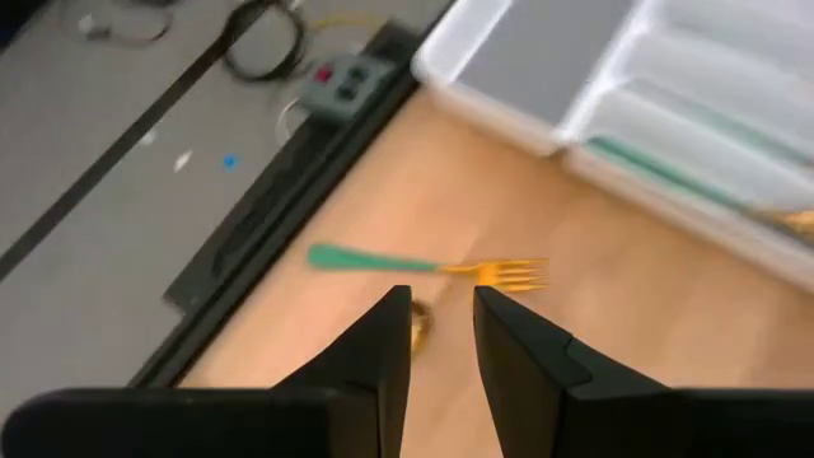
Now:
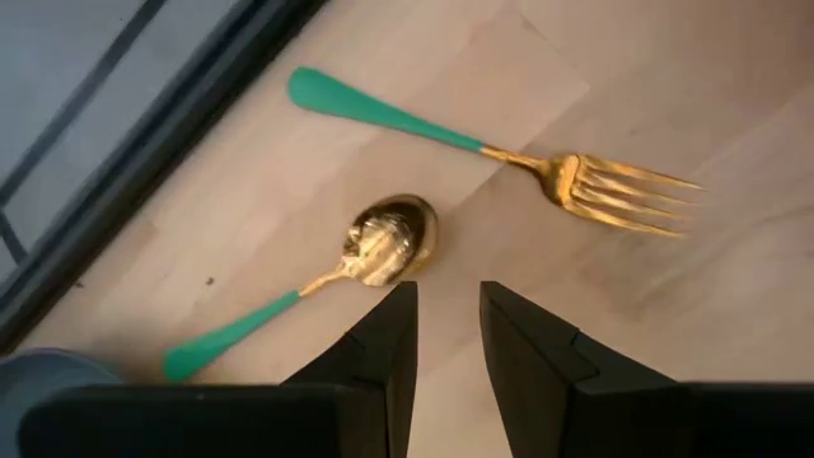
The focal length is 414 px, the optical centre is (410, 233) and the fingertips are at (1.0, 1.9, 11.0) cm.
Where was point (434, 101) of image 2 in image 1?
[401, 248]
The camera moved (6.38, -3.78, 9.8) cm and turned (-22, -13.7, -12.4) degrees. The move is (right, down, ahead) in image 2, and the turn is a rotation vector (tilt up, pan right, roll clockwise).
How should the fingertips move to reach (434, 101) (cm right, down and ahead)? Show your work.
In image 1: (401, 248)
Lens distortion: small
Without the rotation = (401, 248) rotated by (22, 13.7, 12.4) degrees = (520, 91)
Disparity in x = 520 − 434 = 86 px
Pixels from centre = 520 − 410 = 110 px
Depth = (focal length × move right − pixels from centre × move ahead) / disparity = (414 × 6.38 − 110 × 9.8) / 86 = (2641.32 − 1078) / 86 = 1563.32 / 86 = 18.2 cm
Right of the camera = (x − centre x) × depth / focal length = (434 − 410) × 18.2 / 414 = 1.1 cm
Down from the camera = (y − centre y) × depth / focal length = (101 − 233) × 18.2 / 414 = -5.8 cm
Offset = (right, down, depth) − fingertips = (1.1, -5.8, 18.2) − (1.0, 1.9, 11.0) = (0.1, -7.7, 7.2) cm
Between the fingers? no
